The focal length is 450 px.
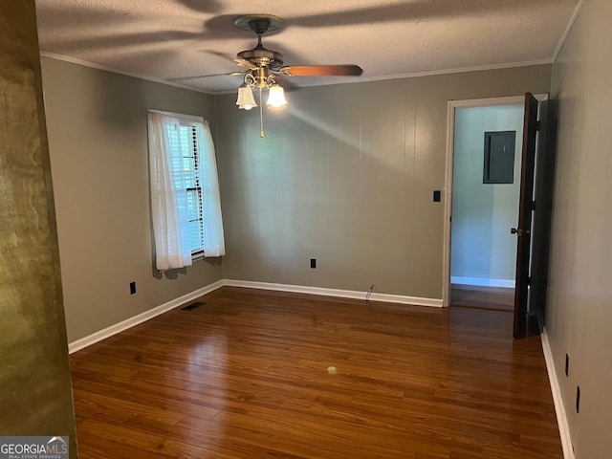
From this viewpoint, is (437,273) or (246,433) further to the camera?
(437,273)

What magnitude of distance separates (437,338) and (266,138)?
9.05 ft

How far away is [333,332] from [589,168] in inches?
95.8

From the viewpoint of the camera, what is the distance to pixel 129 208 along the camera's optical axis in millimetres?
4086

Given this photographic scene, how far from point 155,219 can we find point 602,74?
3646 millimetres

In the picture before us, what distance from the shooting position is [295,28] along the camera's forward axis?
2832mm

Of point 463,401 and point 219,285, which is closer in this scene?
point 463,401

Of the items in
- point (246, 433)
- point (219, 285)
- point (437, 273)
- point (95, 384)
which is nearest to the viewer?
point (246, 433)

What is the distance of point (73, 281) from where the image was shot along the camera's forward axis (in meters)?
3.59

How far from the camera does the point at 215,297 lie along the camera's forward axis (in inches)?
197

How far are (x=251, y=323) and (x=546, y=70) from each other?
134 inches

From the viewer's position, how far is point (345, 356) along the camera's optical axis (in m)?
3.40

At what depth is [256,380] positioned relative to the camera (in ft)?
10.0

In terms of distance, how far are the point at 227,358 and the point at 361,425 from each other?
4.29ft

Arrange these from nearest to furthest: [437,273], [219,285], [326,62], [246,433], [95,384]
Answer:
1. [246,433]
2. [95,384]
3. [326,62]
4. [437,273]
5. [219,285]

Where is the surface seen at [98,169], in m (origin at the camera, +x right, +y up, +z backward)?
(-1.72, 0.50, -3.77)

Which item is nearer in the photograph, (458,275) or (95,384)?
(95,384)

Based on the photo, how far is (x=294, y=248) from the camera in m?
5.10

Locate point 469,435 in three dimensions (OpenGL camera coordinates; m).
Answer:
(0.86, -1.08, -2.37)

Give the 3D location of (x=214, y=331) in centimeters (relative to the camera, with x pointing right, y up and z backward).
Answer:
(-81, -90, -401)

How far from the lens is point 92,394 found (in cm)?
290

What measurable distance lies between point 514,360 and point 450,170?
1.82m

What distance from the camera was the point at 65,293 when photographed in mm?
3553
